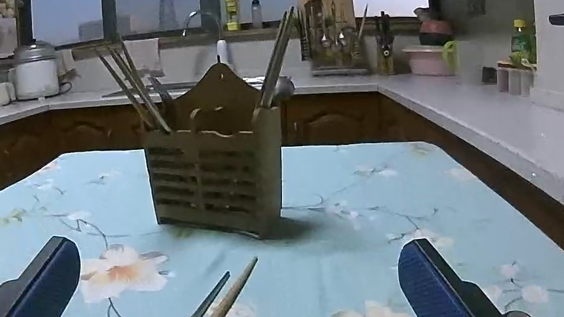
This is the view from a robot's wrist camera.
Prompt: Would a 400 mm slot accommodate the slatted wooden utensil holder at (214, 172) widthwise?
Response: Yes

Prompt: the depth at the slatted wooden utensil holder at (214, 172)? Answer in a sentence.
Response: In this image, the depth of the slatted wooden utensil holder at (214, 172) is roughly 0.41 m.

